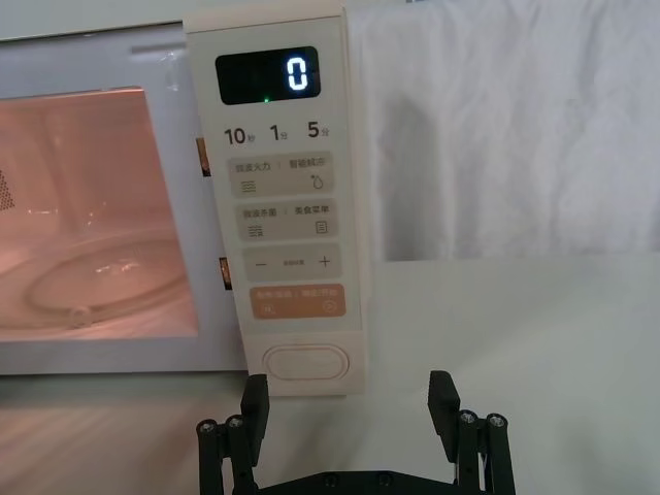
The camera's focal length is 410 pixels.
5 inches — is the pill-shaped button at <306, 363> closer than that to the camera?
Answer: No.
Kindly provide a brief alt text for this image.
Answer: A black gripper is positioned before a pale kitchen appliance with a control panel, beside a white cloth.
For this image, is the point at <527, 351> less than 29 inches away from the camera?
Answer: Yes.
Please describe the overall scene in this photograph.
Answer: A light-coloured appliance with a control panel and a digital display stands on a pale surface, and its interior is lit with a warm glow. White fabric hangs to the right of the panel. The two dark jaws of a gripper are visible at the bottom of the view.
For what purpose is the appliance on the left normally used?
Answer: It is a microwave oven, which is normally used to heat or cook food.
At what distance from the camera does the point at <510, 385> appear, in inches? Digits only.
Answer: 11.6
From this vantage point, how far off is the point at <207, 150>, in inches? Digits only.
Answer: 8.7
